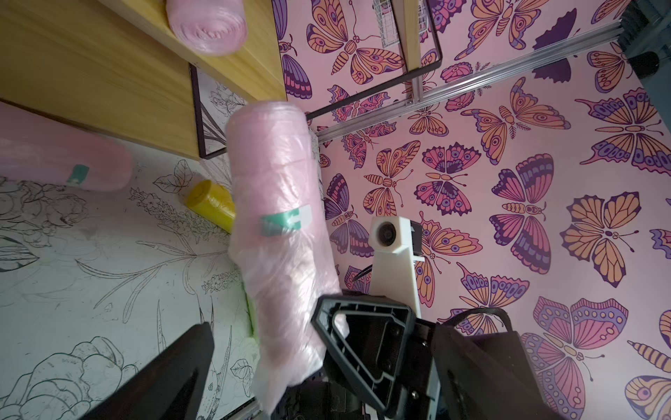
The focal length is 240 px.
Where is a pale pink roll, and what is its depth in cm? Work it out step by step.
Location: (280, 218)
Edges: (254, 103), (303, 379)
Span in pixels = √((303 − 254)² + (379 − 103)²) = 280 px
True span ≈ 13.8 cm
Distance = focal length × true span / span in pixels = 240 × 13.8 / 280 = 11.8 cm
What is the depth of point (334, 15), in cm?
58.5
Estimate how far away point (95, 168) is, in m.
0.243
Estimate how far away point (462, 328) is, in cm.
67.1
